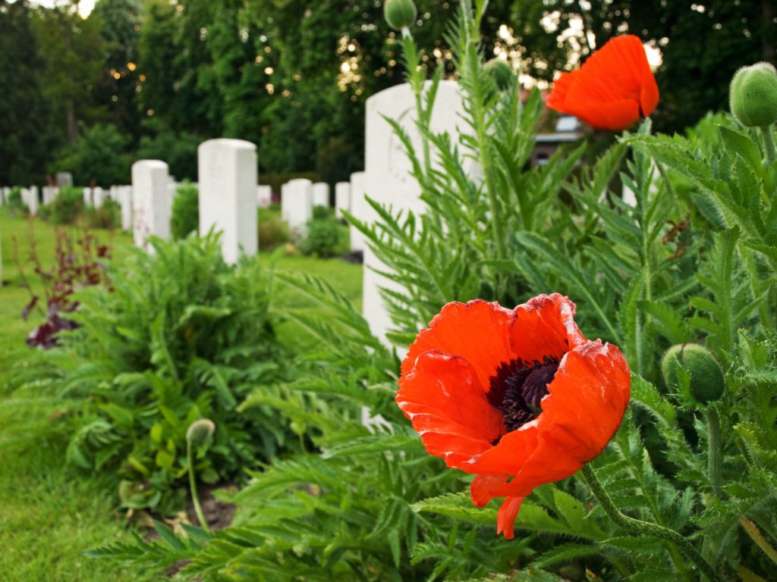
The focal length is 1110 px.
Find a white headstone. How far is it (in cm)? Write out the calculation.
Location: (397, 176)
Endpoints: (372, 332), (428, 83)
Size in the image = √((428 − 372)² + (332 − 83)²) = 255 px
Physical size ≈ 77.5 cm
Depth = focal length × physical size ÷ size in the image = 1110 × 77.5 ÷ 255 = 337.4 cm
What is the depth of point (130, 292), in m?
3.977
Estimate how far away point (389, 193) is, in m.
3.395
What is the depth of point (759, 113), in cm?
153.7
